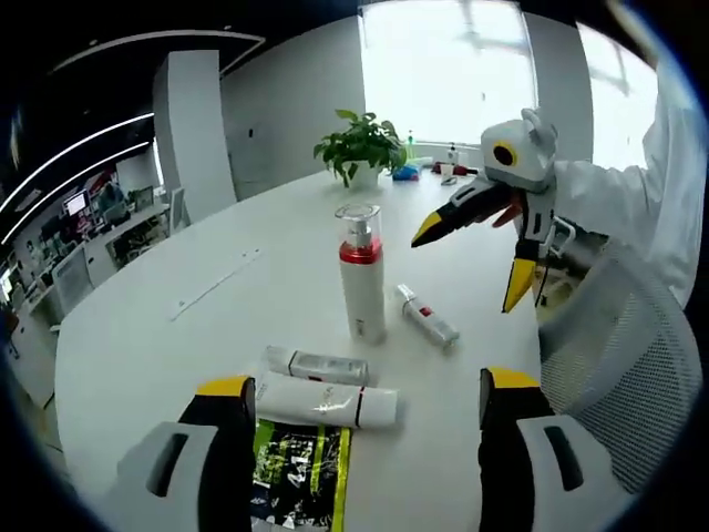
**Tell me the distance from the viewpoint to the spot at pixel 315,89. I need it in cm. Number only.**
218.0

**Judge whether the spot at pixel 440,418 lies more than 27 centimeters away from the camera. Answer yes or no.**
No

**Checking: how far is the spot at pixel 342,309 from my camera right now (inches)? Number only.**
13.7

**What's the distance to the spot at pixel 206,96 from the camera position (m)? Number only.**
1.820

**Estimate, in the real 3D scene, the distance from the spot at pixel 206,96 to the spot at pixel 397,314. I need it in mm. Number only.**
3213

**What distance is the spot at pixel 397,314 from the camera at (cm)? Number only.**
33.2

